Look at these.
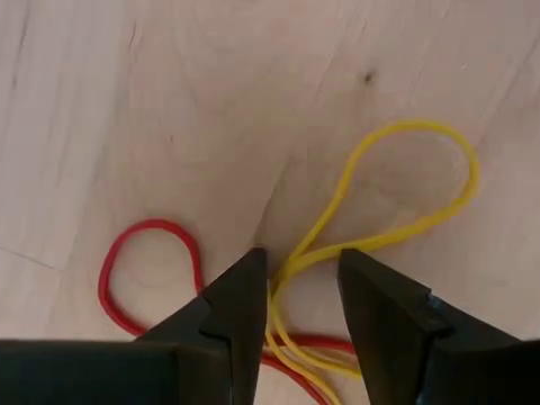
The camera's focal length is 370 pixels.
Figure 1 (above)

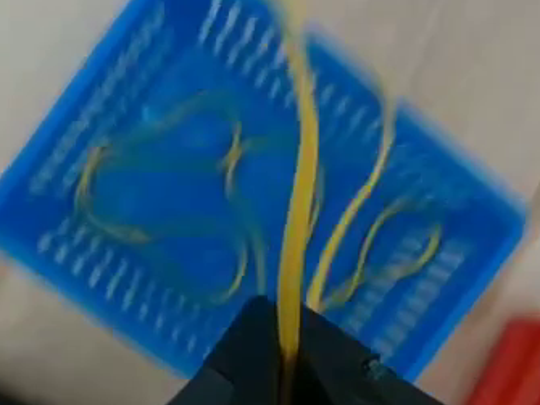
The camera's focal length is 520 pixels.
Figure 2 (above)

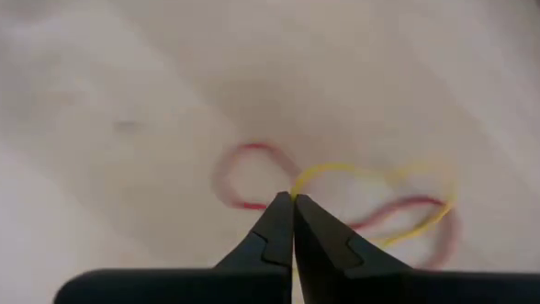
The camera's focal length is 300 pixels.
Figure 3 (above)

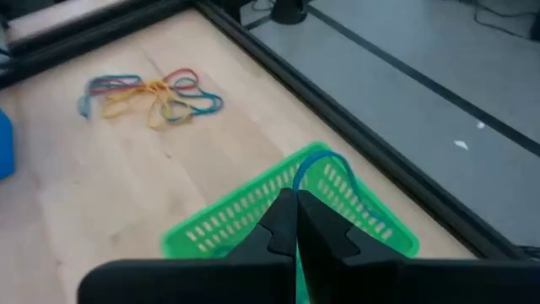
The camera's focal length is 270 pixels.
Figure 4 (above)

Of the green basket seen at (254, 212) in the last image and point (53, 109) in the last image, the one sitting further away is point (53, 109) in the last image.
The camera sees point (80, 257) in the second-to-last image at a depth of 17.3 cm.
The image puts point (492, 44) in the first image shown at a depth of 8.4 cm.
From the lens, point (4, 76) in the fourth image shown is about 38.4 cm away.
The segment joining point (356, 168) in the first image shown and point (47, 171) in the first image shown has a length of 7.8 cm.
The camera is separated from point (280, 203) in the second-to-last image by 9.5 cm.
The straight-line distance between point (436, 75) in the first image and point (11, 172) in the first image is 10.8 cm.
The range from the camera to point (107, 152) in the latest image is 31.6 cm.
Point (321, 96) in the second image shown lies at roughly 19.6 cm from the camera.
